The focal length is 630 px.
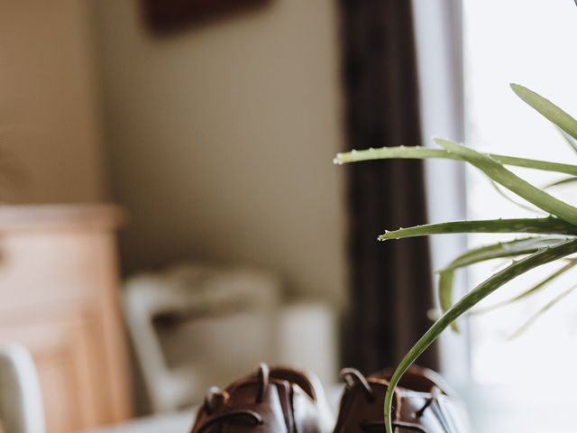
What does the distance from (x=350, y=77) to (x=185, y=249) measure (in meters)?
0.93

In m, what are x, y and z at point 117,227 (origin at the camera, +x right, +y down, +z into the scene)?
(-0.66, 0.04, 2.42)

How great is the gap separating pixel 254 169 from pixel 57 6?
0.97 metres

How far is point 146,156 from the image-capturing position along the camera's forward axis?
7.89 feet

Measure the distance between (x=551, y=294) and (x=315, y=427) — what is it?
1.37 metres

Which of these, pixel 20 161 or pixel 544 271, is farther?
pixel 20 161

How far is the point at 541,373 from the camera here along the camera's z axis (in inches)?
65.9

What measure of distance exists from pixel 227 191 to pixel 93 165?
587mm

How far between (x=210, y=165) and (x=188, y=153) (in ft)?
0.38

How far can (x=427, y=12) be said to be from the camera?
1.68 meters

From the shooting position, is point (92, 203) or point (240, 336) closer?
point (240, 336)

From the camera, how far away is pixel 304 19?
1.94m

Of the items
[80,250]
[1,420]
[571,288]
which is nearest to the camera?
[571,288]

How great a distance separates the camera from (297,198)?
6.63 feet

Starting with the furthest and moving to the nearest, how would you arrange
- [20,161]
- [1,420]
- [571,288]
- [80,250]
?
[20,161] > [80,250] > [1,420] > [571,288]

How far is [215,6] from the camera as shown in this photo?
212 centimetres

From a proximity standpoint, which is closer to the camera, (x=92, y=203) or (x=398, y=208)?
(x=398, y=208)

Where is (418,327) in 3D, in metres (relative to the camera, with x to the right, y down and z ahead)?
(0.35, 0.30, 1.68)

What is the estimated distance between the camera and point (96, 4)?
2471 millimetres

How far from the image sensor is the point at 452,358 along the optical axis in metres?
1.69

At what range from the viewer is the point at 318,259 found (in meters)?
1.98

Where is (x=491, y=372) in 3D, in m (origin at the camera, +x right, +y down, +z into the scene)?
(0.57, 0.44, 1.77)

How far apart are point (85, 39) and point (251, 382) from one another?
228 centimetres
